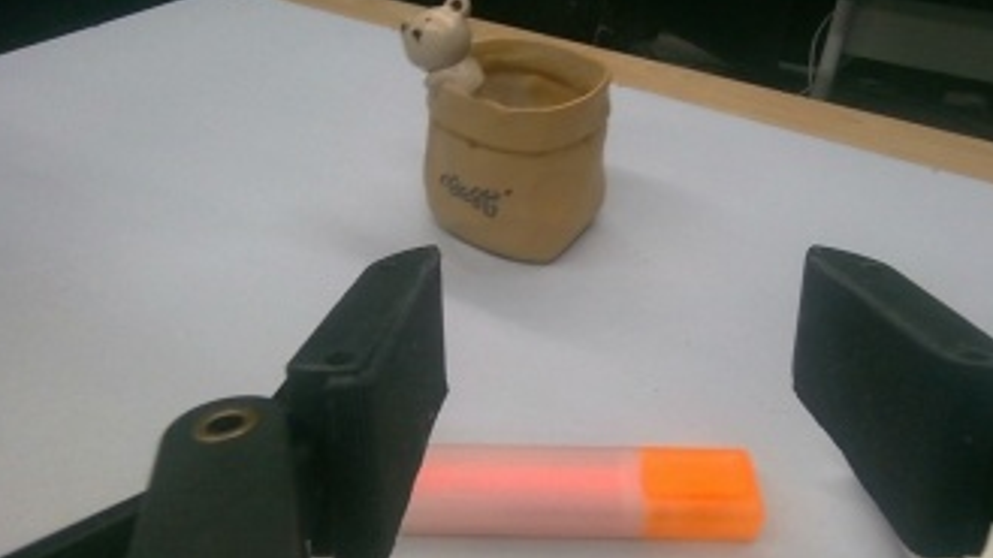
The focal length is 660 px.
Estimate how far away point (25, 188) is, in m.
0.333
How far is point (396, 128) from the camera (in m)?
0.396
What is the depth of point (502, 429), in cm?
22.6
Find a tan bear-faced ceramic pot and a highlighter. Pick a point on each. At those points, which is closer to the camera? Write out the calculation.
Tan bear-faced ceramic pot: pixel (514, 182), depth ≈ 26.7 cm
Highlighter: pixel (614, 493), depth ≈ 19.1 cm
Depths: 19.1 < 26.7
Closer to the camera: highlighter
